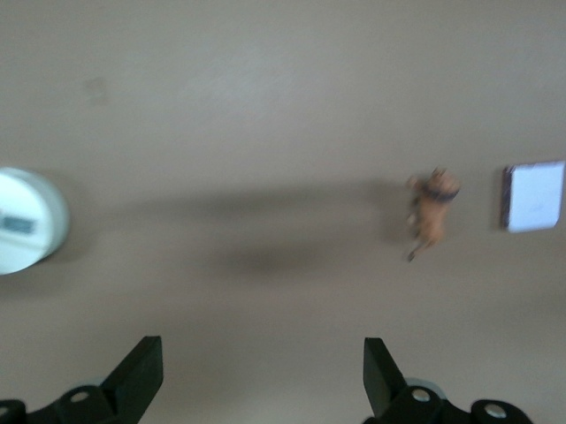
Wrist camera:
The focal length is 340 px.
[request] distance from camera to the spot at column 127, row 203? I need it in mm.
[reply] About 413 millimeters.
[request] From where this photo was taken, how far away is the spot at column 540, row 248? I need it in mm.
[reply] About 483 millimeters.
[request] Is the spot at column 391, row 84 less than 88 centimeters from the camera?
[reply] yes
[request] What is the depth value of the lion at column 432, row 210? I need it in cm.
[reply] Somewhere near 40.7 centimeters.
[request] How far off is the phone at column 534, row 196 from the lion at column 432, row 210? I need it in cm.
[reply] It's about 16.9 centimeters.
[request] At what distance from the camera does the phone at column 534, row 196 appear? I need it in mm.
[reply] Its depth is about 456 millimeters.
